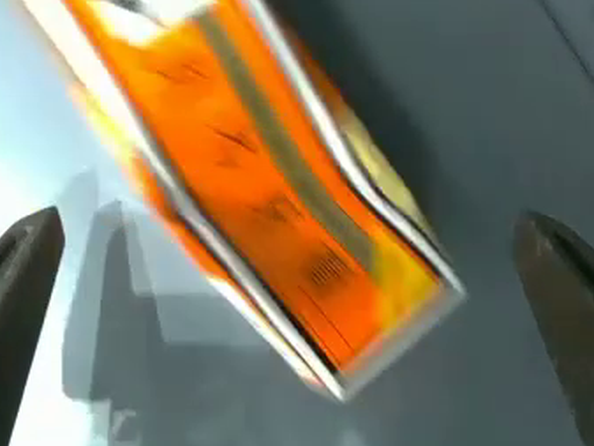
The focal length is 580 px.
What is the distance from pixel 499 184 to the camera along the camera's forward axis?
215mm

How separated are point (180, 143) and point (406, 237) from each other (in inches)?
2.52

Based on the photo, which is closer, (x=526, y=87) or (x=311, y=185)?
(x=311, y=185)

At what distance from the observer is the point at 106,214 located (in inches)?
7.18

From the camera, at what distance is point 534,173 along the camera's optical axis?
21.8cm

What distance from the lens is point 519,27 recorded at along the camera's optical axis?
218mm

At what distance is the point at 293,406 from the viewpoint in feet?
0.63

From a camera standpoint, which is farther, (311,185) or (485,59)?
(485,59)

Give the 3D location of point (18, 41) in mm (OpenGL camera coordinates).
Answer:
(-91, 59, -181)

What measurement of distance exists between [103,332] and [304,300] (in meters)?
0.07

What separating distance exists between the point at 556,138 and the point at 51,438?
203 mm

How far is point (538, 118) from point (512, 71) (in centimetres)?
2.0

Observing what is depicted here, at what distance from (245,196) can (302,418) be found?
0.09m

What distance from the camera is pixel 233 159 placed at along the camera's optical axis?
0.489 ft

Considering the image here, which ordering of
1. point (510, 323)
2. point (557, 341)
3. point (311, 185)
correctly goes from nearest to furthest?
1. point (557, 341)
2. point (311, 185)
3. point (510, 323)

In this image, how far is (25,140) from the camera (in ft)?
0.59

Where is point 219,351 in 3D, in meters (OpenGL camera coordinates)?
(-0.026, -0.043, -0.187)

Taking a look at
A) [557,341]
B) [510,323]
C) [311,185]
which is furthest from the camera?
[510,323]

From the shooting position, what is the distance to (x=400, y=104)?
0.683 ft

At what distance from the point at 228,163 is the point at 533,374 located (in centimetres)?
13.6

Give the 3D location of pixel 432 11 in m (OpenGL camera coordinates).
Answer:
(0.047, 0.074, -0.211)

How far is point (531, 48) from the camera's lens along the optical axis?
8.63 inches

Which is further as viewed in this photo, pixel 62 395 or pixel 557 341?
pixel 62 395
